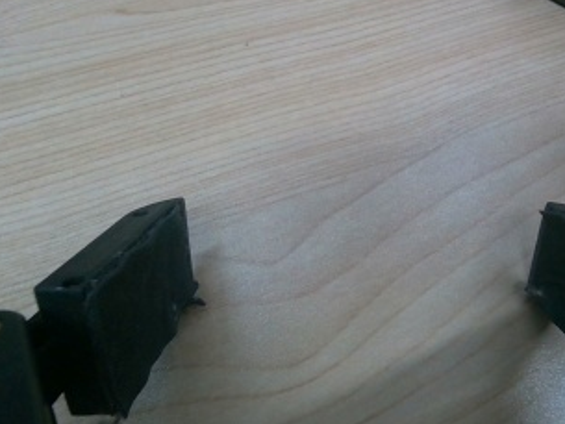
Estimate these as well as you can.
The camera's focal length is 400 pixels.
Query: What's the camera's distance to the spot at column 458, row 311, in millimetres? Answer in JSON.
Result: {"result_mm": 91}
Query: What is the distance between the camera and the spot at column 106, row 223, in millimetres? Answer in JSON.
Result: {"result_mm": 110}
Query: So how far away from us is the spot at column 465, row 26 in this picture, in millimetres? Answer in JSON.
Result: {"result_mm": 131}
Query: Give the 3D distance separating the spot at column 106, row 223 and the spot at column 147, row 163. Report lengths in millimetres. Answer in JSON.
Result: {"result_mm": 20}
